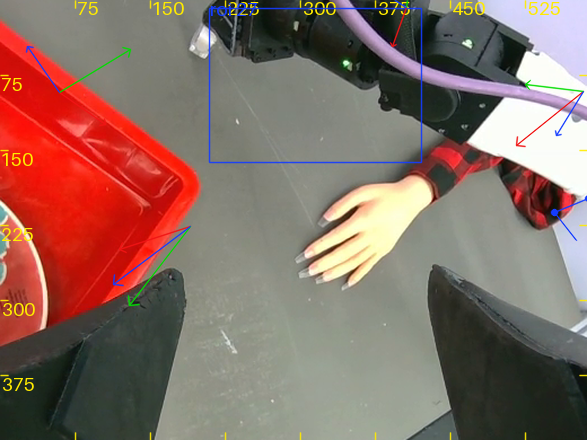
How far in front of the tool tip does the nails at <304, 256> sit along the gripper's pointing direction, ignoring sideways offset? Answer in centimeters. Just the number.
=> 20.5
